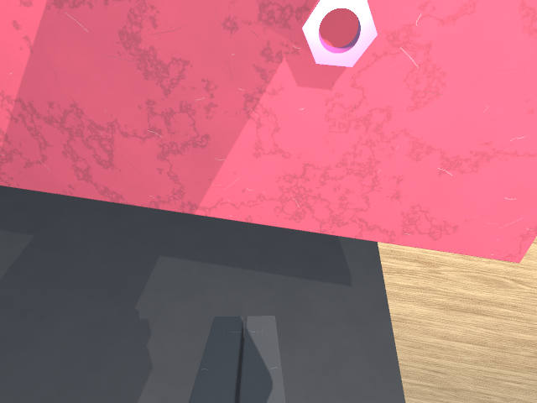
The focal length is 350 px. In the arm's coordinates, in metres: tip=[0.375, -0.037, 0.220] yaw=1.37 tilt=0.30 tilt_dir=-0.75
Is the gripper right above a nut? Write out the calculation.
Nut: pixel (347, 50)
Where the gripper would land: (298, 111)
Error right in the picture ≈ 0.029 m
Error up in the picture ≈ 0.046 m
Picture right, in the arm's axes = (cos(yaw), sin(yaw)) = (cos(1.37), sin(1.37)) = (0.199, 0.980)
Picture up, in the arm's axes = (-sin(yaw), cos(yaw)) = (-0.980, 0.199)
Move = error right · picture right + error up · picture up = 0.029 · (0.199, 0.980) + 0.046 · (-0.980, 0.199) = (-0.039, 0.038) m
New position = tip + move = (0.375, -0.037) + (-0.039, 0.038) = (0.336, 0.001) m
Length of the move = √((-0.039)² + 0.038²) = 0.054 m
Lined up (within 0.02 m)? 0.054 ≥ 0.02, so no
